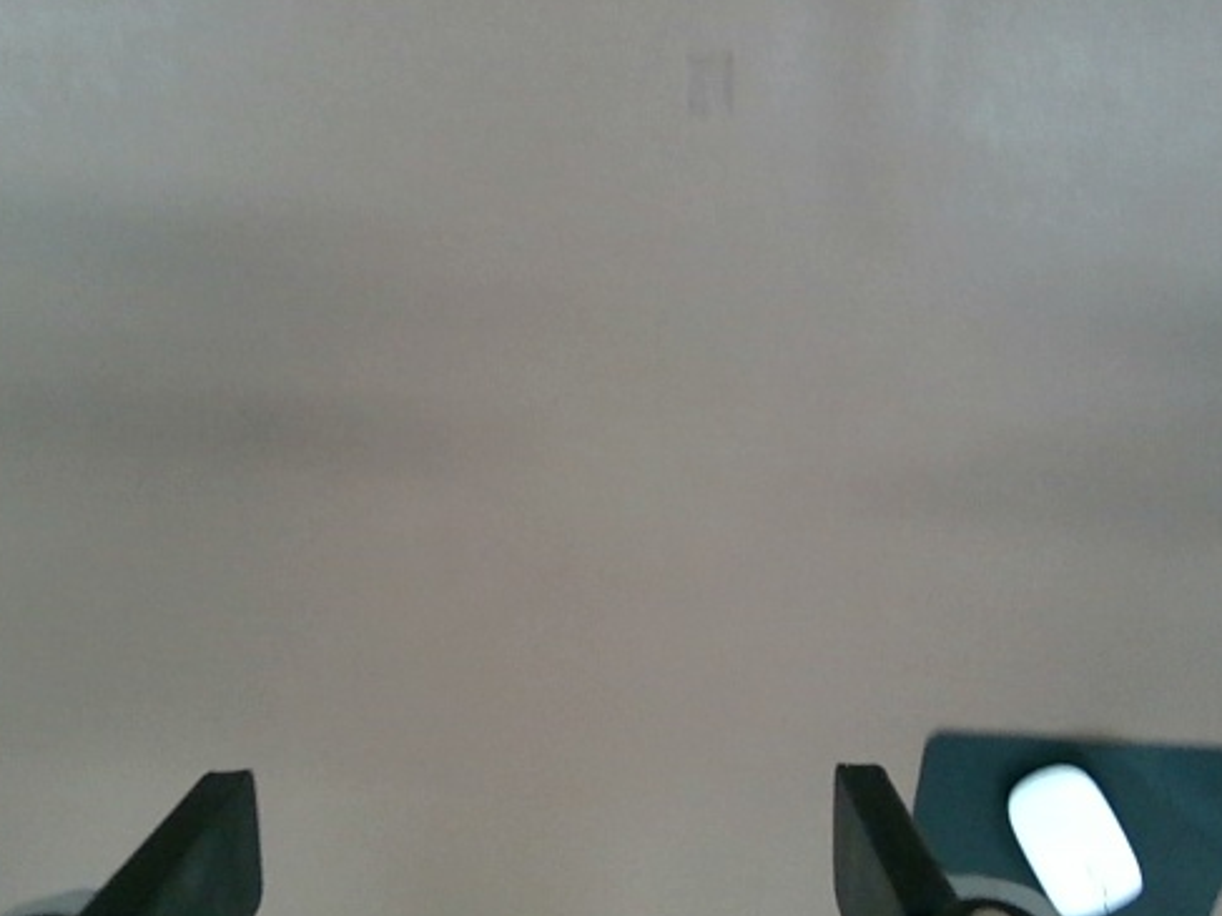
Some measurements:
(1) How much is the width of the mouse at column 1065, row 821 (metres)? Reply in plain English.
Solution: The mouse at column 1065, row 821 is approximately 0.060 m in width.
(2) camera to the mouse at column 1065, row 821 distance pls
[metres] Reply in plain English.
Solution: Looking through the camera, the mouse at column 1065, row 821 is about 0.579 m away.
